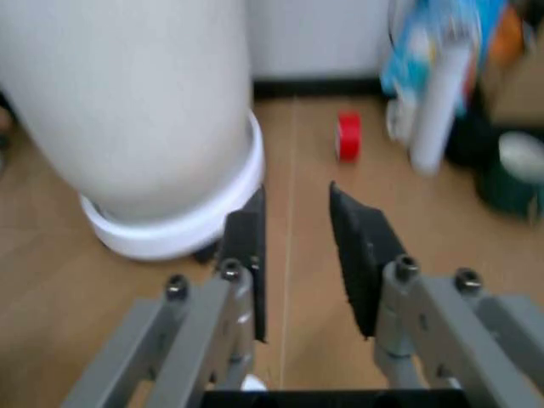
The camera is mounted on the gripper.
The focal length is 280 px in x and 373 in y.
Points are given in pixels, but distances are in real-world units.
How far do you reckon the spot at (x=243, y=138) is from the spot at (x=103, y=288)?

37.4 cm

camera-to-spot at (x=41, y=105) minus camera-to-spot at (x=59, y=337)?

-13.2 cm

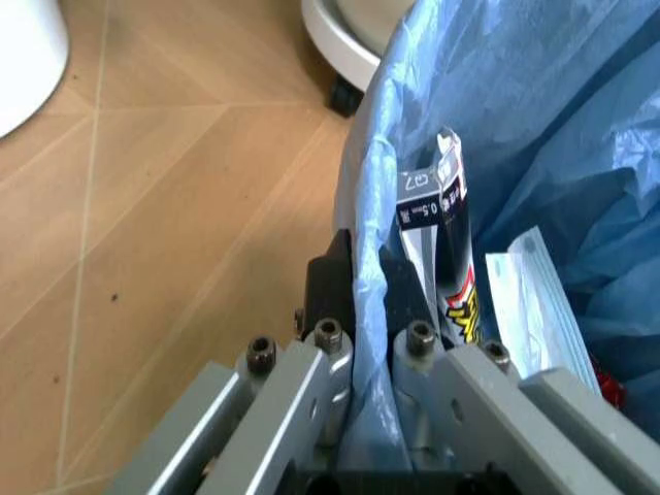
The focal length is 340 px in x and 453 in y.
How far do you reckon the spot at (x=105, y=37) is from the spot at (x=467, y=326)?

69.0 cm

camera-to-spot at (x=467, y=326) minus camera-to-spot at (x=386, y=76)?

4.6 cm

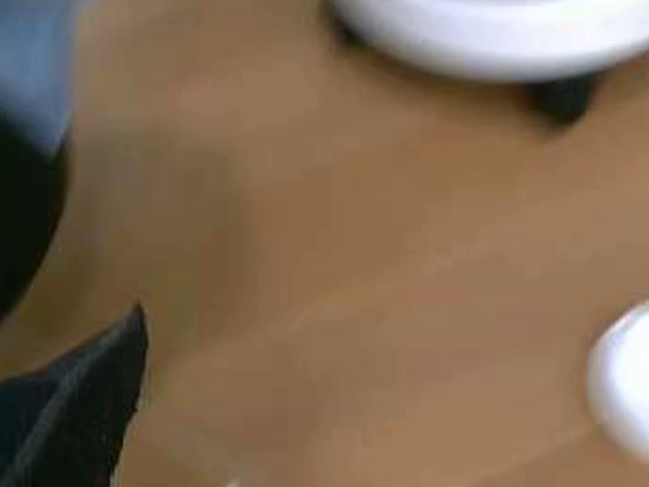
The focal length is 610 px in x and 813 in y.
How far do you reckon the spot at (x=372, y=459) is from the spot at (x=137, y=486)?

16.2 cm

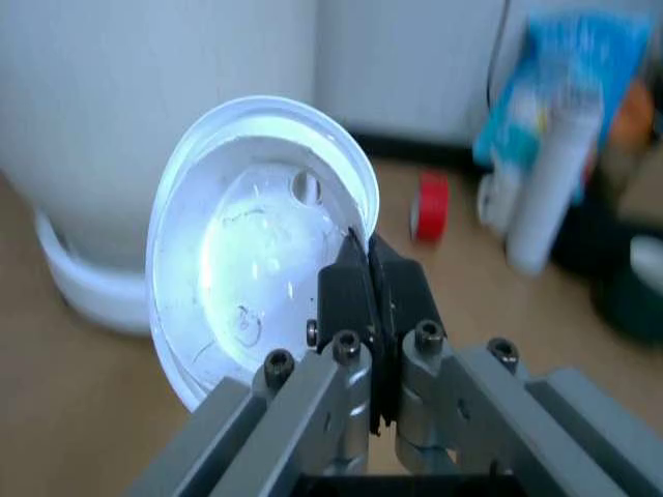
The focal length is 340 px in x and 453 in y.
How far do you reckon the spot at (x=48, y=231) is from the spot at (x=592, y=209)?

84.7 cm

